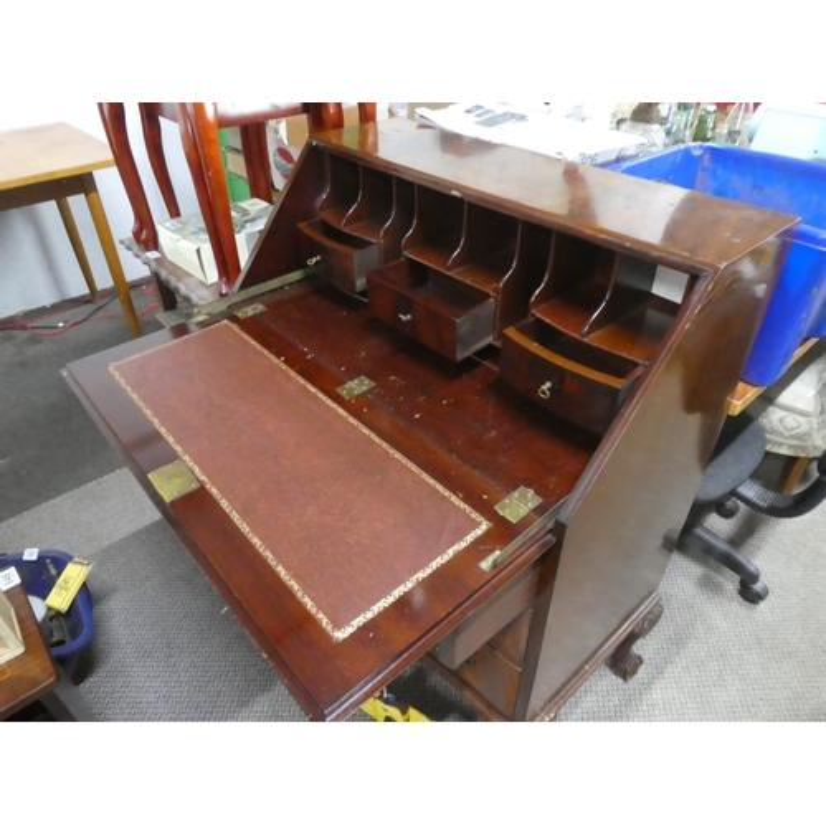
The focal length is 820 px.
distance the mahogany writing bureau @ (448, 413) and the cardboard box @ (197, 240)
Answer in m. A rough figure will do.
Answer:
1.0 metres.
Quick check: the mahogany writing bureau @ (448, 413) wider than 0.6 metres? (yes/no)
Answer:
Yes.
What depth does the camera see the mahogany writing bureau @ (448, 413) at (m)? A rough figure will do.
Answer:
1.3 metres.
